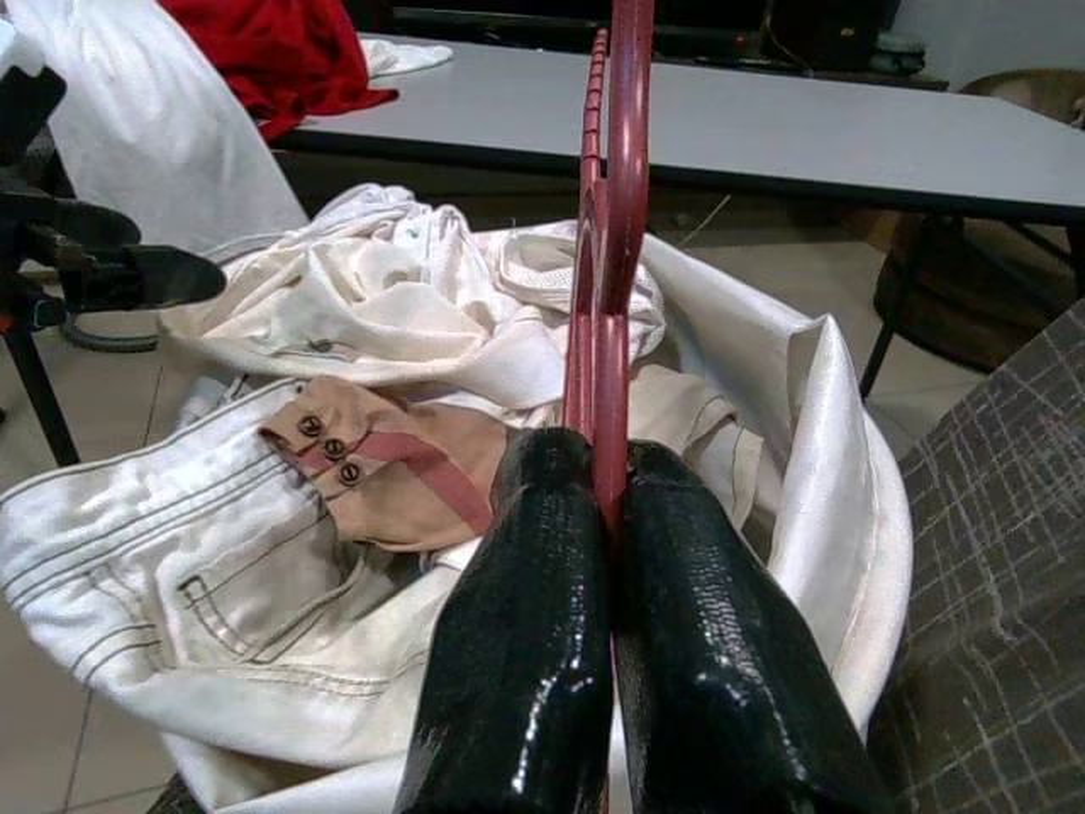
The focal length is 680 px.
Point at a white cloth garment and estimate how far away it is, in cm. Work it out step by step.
Location: (156, 139)
Edges: (63, 163), (219, 76)
Apparent size = sqrt((219 - 63)**2 + (163 - 76)**2) = 179 px
Physical size ~ 18.4 cm
Depth = focal length * physical size / apparent size = 680 * 18.4 / 179 = 69.9 cm
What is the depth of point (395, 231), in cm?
40.2
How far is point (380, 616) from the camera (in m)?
0.277
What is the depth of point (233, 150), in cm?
73.9
